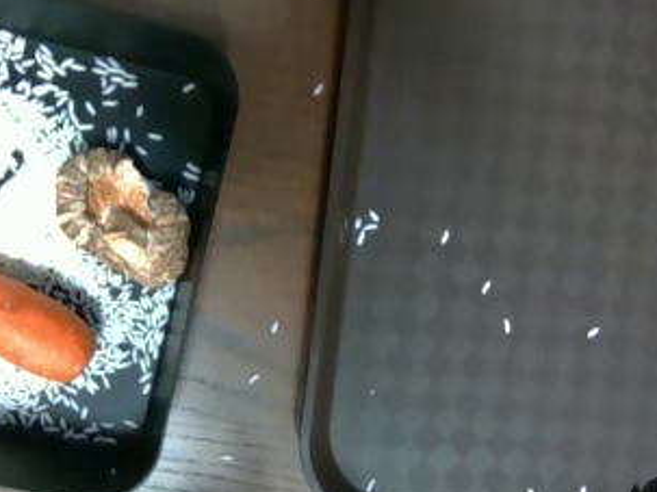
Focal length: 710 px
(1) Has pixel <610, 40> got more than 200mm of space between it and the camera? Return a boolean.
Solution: True
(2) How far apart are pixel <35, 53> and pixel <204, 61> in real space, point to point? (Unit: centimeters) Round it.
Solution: 7cm
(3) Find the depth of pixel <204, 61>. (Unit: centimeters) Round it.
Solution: About 30cm from the camera.
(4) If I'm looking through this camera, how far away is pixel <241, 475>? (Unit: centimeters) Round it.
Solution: That's 31cm.
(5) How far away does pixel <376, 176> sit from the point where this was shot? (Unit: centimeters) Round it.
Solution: Around 32cm.
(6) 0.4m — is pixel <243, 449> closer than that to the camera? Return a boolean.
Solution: True
